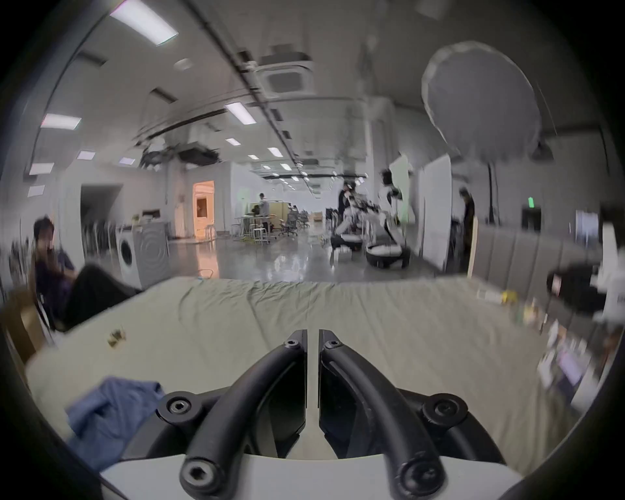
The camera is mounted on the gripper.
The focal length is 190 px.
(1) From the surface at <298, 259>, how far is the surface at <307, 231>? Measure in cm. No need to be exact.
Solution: 292 centimetres.
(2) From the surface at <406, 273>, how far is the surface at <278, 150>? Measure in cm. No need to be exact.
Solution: 593 centimetres.
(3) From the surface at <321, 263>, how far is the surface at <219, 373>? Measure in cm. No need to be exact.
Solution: 305 centimetres.
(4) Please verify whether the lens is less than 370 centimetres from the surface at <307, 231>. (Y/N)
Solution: N.
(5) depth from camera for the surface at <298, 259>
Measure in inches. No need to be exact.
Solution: 145 inches.
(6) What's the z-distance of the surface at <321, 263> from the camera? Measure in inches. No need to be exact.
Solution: 133 inches.
